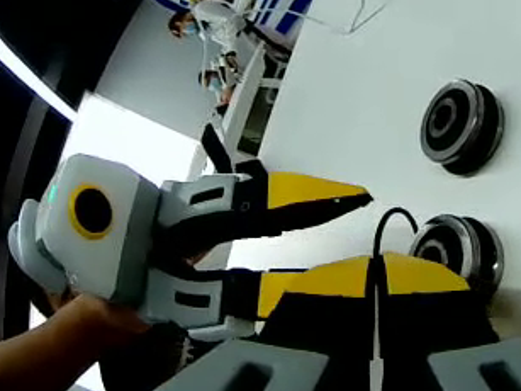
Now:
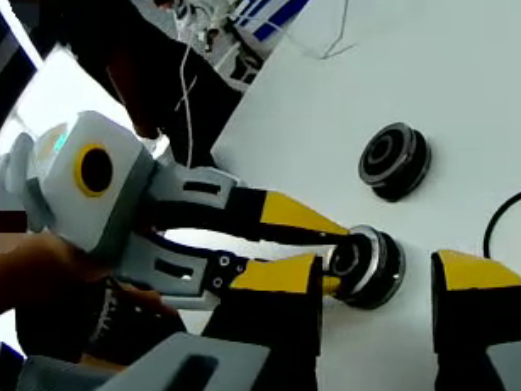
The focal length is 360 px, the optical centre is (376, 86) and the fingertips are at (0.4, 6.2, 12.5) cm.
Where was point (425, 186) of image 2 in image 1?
[505, 149]
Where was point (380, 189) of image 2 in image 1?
[454, 164]
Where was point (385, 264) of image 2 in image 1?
[480, 260]
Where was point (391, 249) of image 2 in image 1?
[483, 238]
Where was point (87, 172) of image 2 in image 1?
[84, 216]
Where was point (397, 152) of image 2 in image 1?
[464, 116]
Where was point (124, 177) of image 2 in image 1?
[128, 211]
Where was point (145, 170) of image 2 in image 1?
[151, 198]
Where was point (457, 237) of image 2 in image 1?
out of view
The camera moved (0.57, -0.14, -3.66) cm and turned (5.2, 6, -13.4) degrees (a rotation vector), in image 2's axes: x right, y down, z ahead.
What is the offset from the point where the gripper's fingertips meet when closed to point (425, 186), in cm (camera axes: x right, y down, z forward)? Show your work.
Same point in image 1: (505, 149)
Lens distortion: too large to triangulate
Depth by eye ≈ 18.9 cm
Right of the camera ≈ 2.6 cm
Down from the camera ≈ 5.4 cm
From the fingertips = (right, down, depth) − fingertips = (2.6, 5.4, 18.9) − (0.4, 6.2, 12.5) = (2.2, -0.8, 6.4) cm
Between the fingers? no
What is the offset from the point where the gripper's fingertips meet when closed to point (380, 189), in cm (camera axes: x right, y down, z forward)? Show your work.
Same point in image 1: (454, 164)
Lens distortion: small
With the camera's turn undone = (454, 164) rotated by (-5.2, -6, 13.4) degrees = (393, 209)
Disparity in y = 209 − 189 = 20 px
Pixels from centre = 209 − 86 = 123 px
Depth = (focal length × move down − pixels from centre × move ahead) / disparity = (360 × (-0.14) − 123 × (-3.66)) / 20 = (-50.4 − (-450.18)) / 20 = 399.78 / 20 = 20.0 cm
Right of the camera ≈ 0.2 cm
Down from the camera ≈ 5.9 cm
From the fingertips = (right, down, depth) − fingertips = (0.2, 5.9, 20.0) − (0.4, 6.2, 12.5) = (-0.2, -0.3, 7.5) cm
Between the fingers? no
